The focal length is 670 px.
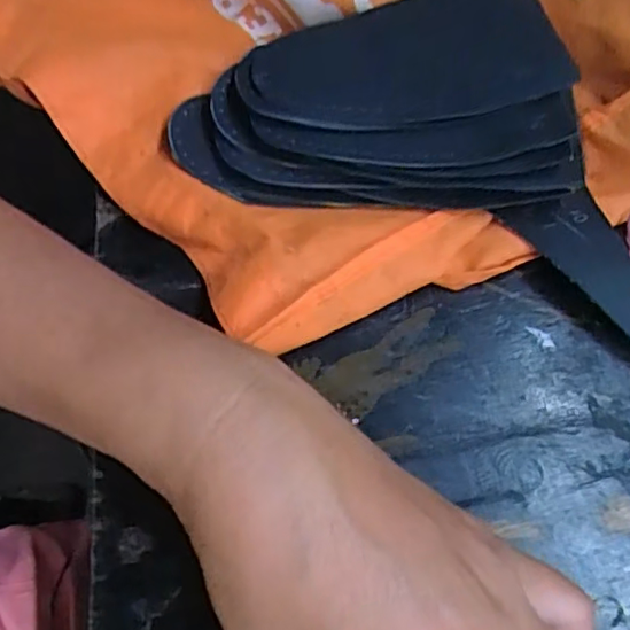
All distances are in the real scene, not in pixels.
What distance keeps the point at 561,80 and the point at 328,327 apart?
0.497ft

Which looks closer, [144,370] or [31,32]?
[144,370]

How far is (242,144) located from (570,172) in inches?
5.78

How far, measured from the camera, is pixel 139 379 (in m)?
0.186

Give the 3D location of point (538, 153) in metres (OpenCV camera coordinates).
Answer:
(0.097, -0.070, 0.289)

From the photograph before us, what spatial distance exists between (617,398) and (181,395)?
190 millimetres

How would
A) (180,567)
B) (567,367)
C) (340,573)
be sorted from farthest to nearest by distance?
(567,367)
(180,567)
(340,573)

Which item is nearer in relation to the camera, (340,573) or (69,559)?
(340,573)

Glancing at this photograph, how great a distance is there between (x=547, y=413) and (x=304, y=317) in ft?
0.357

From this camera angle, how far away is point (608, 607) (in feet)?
0.801

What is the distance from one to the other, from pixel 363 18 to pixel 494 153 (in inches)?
3.98

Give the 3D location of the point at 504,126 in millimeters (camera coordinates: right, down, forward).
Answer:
(84, -84, 296)

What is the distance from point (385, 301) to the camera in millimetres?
295

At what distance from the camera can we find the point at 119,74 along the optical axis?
1.091 feet

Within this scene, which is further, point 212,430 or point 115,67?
point 115,67

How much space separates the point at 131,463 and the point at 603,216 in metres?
0.235

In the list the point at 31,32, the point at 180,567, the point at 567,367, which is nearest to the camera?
the point at 180,567

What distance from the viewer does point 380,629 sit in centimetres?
17.0

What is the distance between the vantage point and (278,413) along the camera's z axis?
0.183 meters

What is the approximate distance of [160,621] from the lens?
0.246 meters

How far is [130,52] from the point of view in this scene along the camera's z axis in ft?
1.107

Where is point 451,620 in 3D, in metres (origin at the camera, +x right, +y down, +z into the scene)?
(0.035, 0.079, 0.176)

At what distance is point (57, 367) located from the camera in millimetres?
188
